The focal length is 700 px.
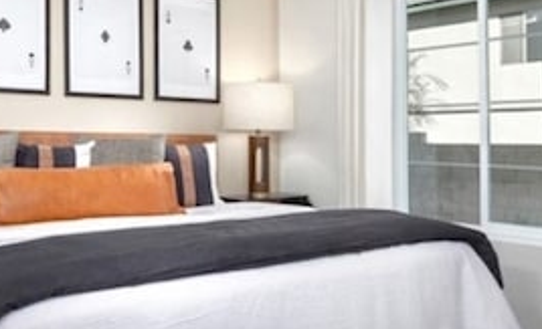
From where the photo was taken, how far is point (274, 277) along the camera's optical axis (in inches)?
84.9

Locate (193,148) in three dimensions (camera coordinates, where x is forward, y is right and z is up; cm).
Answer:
(410, -45, 9)

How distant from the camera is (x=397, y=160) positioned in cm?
453

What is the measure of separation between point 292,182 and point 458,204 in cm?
132

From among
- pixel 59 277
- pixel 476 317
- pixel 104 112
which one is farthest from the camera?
pixel 104 112

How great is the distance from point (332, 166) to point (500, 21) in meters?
1.43

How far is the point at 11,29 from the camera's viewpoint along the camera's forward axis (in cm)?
405

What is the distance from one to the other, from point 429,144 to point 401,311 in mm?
2149

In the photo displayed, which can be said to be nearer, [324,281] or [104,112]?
[324,281]

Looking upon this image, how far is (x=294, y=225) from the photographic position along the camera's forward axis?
2606 mm

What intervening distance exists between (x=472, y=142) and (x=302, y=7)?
1663 millimetres

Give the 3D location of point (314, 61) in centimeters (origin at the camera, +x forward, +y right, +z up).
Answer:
(497, 31, 71)

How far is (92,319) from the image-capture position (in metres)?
1.73

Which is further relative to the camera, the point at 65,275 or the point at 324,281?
the point at 324,281

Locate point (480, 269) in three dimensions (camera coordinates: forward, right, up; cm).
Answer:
(279, 85, -43)

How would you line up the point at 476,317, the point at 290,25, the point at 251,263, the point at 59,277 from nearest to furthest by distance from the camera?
the point at 59,277, the point at 251,263, the point at 476,317, the point at 290,25

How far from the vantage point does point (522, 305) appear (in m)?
3.74

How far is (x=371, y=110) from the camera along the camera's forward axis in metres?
4.48

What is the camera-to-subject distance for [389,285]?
245 centimetres

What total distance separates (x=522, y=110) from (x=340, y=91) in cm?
120

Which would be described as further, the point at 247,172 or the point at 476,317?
the point at 247,172

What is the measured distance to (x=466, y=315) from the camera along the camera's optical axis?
2.74m

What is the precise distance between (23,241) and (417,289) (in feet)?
4.56
